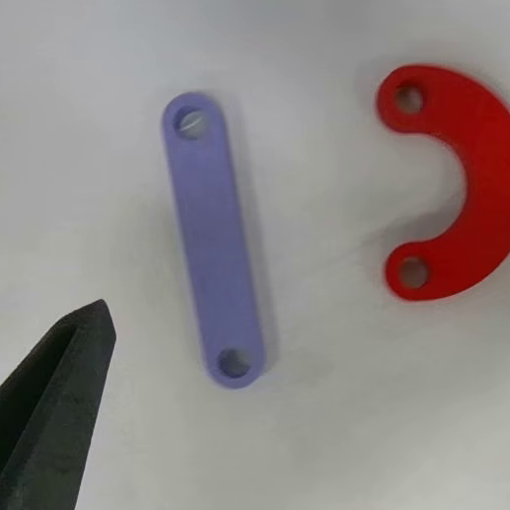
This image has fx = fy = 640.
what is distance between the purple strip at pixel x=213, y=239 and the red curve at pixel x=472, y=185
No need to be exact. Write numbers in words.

three inches

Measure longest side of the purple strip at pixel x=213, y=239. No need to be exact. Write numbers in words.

three inches

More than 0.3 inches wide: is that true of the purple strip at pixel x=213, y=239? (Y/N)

Y

